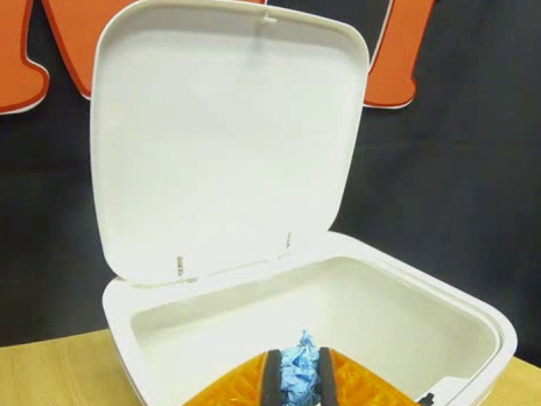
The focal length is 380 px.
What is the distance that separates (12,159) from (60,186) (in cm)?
6.7

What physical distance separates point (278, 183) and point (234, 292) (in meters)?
0.093

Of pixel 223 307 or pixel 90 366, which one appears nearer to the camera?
pixel 223 307

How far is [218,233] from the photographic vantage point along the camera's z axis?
0.832 feet

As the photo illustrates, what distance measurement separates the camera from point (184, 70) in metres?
0.193

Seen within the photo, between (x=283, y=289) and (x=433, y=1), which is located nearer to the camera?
(x=283, y=289)

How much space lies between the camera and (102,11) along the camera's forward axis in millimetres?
272

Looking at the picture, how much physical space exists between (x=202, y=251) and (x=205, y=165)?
6.8cm

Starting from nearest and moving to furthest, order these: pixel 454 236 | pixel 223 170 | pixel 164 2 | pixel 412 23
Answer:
pixel 164 2
pixel 223 170
pixel 412 23
pixel 454 236

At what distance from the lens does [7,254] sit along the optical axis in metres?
0.338

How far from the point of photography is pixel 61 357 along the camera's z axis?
396mm

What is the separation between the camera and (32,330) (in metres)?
0.385

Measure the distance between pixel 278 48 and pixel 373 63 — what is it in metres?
0.322

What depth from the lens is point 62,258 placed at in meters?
0.385

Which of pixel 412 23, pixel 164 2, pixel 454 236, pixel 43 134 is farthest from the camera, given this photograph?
pixel 454 236

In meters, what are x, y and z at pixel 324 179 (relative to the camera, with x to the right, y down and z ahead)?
(0.042, -0.021, 0.286)

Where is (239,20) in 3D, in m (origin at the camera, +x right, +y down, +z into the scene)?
(-0.019, -0.120, 0.192)

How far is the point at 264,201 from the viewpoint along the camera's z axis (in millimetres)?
265

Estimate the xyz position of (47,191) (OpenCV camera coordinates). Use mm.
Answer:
(-241, -12, 352)

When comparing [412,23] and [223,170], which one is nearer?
[223,170]

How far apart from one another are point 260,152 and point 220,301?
0.121 metres

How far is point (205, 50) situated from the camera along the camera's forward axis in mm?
194

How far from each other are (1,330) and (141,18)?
448mm
